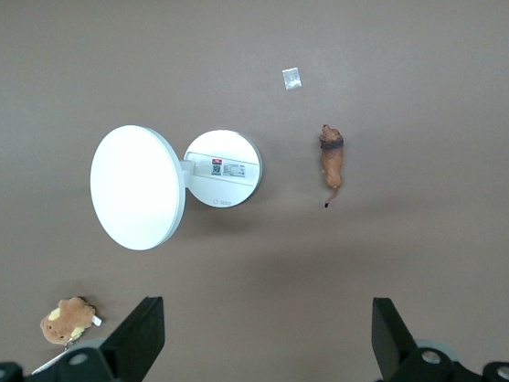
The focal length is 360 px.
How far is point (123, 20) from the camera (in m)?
0.56
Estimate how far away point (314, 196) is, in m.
0.57
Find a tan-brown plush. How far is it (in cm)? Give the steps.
Position in the image: (66, 323)
Edges: (55, 310), (81, 333)
Span in pixels = √((81 − 55)² + (333 − 310)²) = 35 px
Physical span ≈ 5.8 cm
Distance from the camera = focal length × physical span / span in pixels = 360 × 5.8 / 35 = 59.7 cm
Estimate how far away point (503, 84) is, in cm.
54.3
